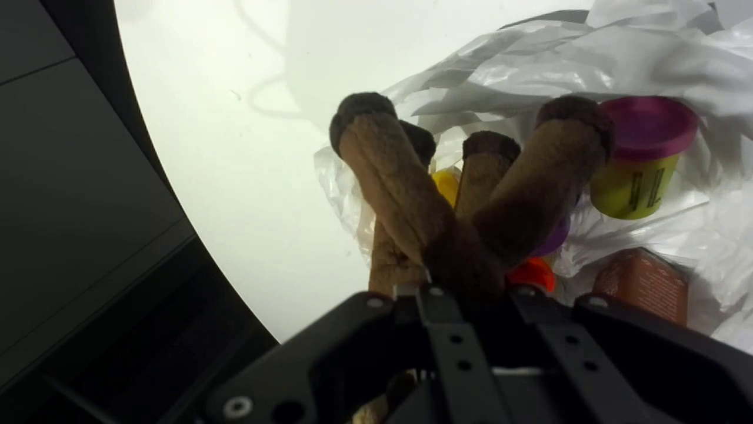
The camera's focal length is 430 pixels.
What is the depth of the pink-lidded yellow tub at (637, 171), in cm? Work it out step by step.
Actual size ≈ 6.9 cm
Edges: (635, 219), (651, 96)
Size in pixels = √((651 - 635)² + (219 - 96)²) = 124 px
Depth = focal length × actual size / size in pixels = 430 × 6.9 / 124 = 23.9 cm
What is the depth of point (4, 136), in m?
1.521
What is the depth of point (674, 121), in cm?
20.9
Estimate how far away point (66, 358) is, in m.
1.597
